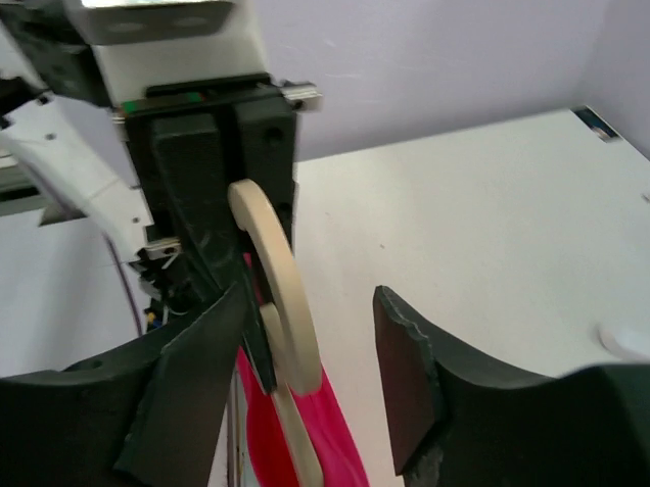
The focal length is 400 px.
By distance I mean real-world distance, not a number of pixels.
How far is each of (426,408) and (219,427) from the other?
7.1 cm

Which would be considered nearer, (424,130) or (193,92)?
(193,92)

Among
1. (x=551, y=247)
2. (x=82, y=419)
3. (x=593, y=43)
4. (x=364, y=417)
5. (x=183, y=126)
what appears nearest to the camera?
(x=82, y=419)

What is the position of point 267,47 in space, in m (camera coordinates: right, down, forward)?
(-0.094, -0.320, 0.654)

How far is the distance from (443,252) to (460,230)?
0.182 ft

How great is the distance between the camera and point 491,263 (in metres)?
0.593

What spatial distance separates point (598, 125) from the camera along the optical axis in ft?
2.514

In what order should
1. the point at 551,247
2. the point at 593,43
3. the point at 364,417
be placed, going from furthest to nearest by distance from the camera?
1. the point at 593,43
2. the point at 551,247
3. the point at 364,417

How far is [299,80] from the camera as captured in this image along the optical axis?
2.312ft

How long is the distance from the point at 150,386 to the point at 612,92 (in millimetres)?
929

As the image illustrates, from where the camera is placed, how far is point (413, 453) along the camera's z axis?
86 millimetres

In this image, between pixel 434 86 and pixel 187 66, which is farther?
pixel 434 86

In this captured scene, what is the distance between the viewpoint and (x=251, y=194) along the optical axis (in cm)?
13.2

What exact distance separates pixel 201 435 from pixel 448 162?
0.727 meters

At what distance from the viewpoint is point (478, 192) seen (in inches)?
27.11

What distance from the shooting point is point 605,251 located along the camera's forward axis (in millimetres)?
582

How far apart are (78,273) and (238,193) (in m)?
0.678

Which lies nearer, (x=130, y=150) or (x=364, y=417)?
(x=130, y=150)

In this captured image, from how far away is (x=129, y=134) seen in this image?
0.146 metres

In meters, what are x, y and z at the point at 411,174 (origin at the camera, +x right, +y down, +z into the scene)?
(0.159, -0.128, 0.740)

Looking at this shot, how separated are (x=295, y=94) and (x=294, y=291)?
96 millimetres

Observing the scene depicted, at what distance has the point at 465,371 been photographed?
7.1 centimetres

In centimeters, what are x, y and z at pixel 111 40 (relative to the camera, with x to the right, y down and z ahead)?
(-6.9, -6.6, 13.0)
